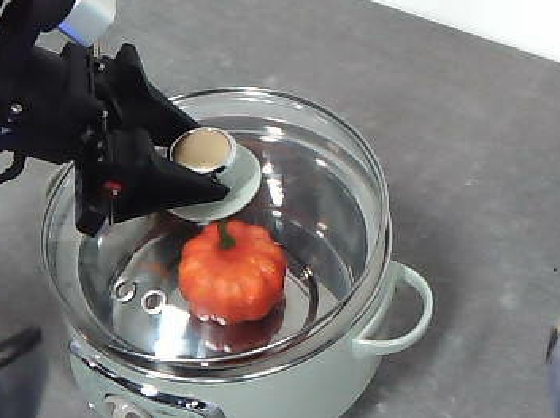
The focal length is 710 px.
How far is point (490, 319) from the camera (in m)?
0.611
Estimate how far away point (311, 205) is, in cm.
57.4
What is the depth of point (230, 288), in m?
0.516
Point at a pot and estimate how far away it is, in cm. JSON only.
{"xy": [183, 385], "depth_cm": 43.2}
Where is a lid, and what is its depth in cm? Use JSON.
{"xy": [321, 205], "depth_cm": 56.8}
